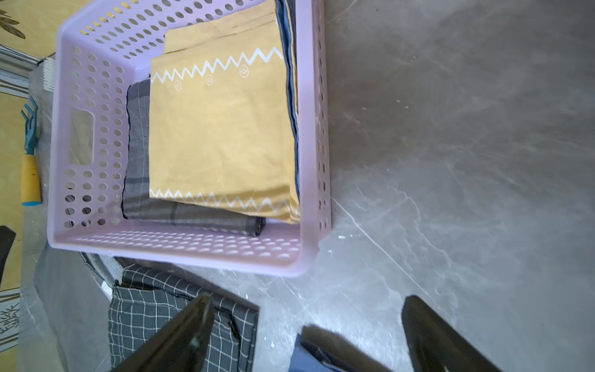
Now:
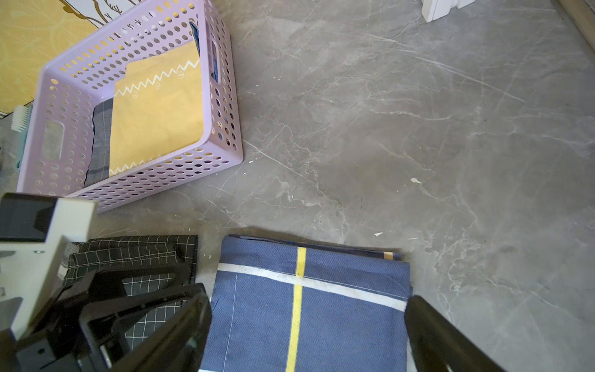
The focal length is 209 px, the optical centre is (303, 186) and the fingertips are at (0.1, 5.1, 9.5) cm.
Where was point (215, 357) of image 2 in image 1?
out of view
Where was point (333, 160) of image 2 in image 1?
[494, 292]
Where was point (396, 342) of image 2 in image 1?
out of view
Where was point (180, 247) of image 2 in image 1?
[236, 322]
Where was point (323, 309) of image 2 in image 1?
out of view
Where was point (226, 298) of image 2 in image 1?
out of view
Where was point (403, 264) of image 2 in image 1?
out of view
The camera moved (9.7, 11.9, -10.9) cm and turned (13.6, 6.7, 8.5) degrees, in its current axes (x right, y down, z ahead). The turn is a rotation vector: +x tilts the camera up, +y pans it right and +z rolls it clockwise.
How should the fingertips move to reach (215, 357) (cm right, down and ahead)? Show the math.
Match in image 1: out of view, so can't triangulate
Depth: about 24.0 cm
Right of the camera: about -10.1 cm
Down from the camera: about 18.3 cm
From the fingertips = (right, down, depth) - fingertips = (-10.1, 18.3, 24.0) - (0.1, 5.1, 9.5) = (-10.2, 13.2, 14.5) cm
Between the fingers? no
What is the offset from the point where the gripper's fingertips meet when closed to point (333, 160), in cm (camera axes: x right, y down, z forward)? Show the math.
Match in image 1: (494, 292)
Lens distortion: small
Without the rotation = (494, 292) rotated by (-13.6, -6.7, -8.5) degrees = (492, 317)
Disparity in x = 492 - 333 = 159 px
Pixels from centre = 492 - 303 = 189 px
Depth = (focal length * move right - pixels from centre * move ahead) / disparity = (209 * 9.7 - 189 * (-10.9)) / 159 = (2027.3 - (-2060.1)) / 159 = 4087.4 / 159 = 25.7 cm
Right of the camera: about 3.8 cm
Down from the camera: about -3.0 cm
From the fingertips = (right, down, depth) - fingertips = (3.8, -3.0, 25.7) - (0.1, 5.1, 9.5) = (3.7, -8.1, 16.2) cm
Between the fingers? no
